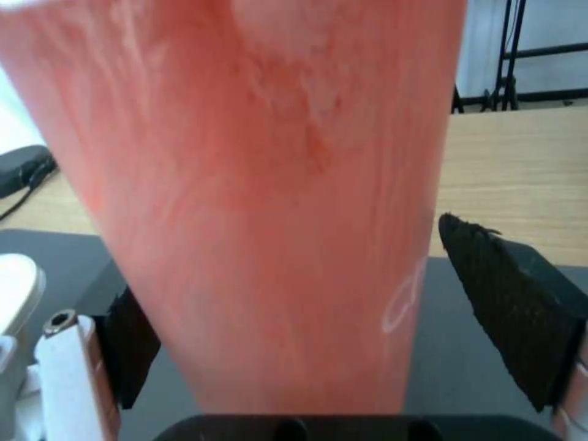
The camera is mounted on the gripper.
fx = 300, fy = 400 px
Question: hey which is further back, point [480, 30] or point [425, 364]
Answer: Point [480, 30]

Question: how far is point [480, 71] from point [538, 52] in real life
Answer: Roughly 35 cm

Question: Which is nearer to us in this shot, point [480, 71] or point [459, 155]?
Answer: Point [459, 155]

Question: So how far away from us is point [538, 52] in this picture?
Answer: Roughly 189 cm

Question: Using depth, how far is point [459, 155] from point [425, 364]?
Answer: Roughly 21 cm

